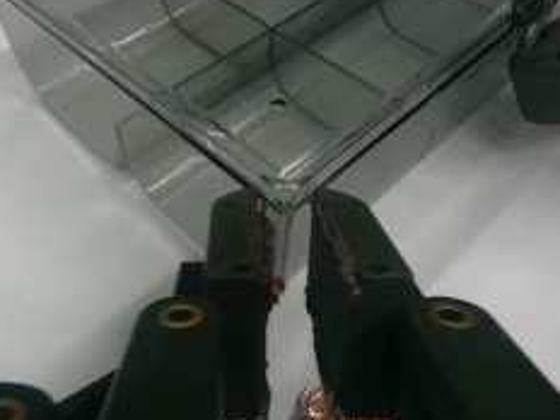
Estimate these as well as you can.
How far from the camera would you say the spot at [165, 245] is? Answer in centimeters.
The camera is 15.2 centimeters from the spot at [165, 245].
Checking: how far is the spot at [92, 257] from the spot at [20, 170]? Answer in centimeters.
My estimate is 4.2 centimeters.
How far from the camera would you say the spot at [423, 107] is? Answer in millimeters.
127 millimeters.
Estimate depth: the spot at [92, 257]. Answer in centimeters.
It's 14.8 centimeters away.
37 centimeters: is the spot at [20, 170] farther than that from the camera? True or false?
False.
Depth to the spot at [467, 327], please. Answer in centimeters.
The camera is 6.8 centimeters from the spot at [467, 327].
